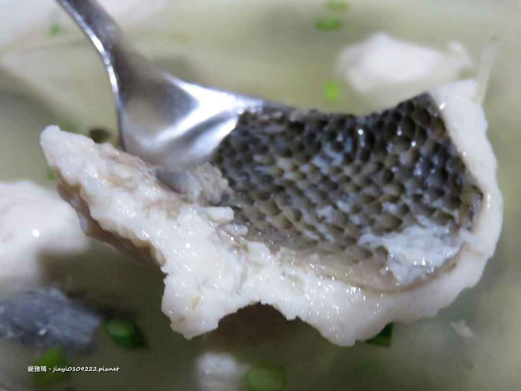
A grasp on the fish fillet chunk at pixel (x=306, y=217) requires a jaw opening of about 3 cm.
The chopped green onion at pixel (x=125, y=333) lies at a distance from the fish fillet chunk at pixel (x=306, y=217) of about 3 cm.
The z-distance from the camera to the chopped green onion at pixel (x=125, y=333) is 11 cm.
